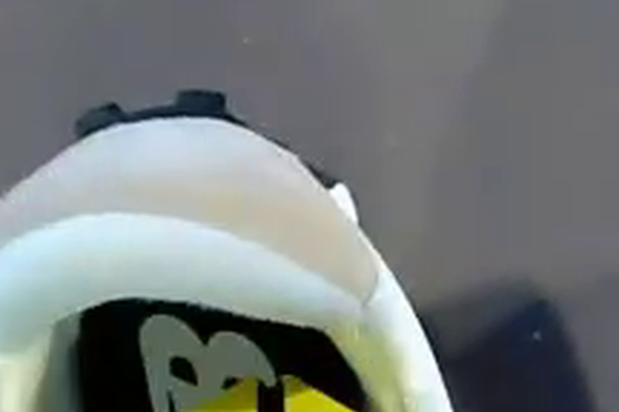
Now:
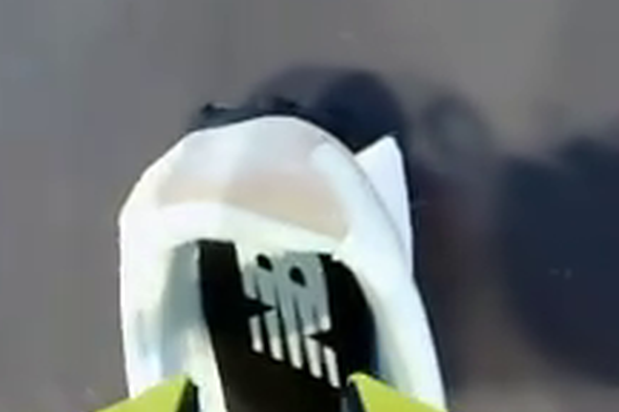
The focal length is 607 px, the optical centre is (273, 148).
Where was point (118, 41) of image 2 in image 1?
out of view
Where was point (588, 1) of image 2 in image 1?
[525, 1]
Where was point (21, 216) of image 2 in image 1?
out of view
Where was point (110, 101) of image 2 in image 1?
out of view
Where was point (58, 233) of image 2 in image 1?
out of view
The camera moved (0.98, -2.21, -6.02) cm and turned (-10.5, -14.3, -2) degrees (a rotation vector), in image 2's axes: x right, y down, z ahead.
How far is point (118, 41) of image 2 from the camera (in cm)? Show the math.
In image 1: out of view, so can't triangulate
Estimated depth ≈ 25.6 cm
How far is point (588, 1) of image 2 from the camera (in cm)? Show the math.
In image 1: (525, 1)
Lens distortion: too large to triangulate
Estimated depth ≈ 22.1 cm
